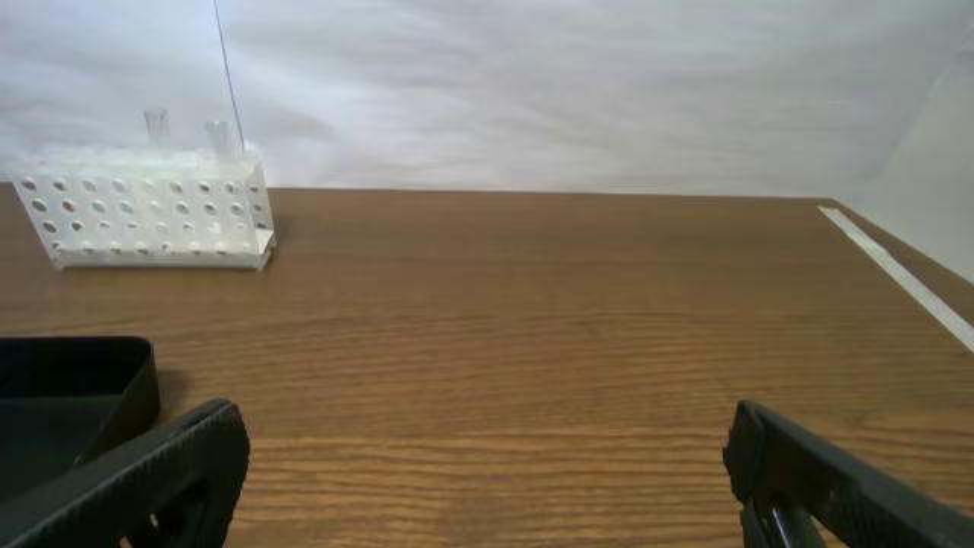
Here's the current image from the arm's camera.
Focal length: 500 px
the rack @ [145, 212] camera depth: 412mm
lateral correction for the rack @ [145, 212]: left
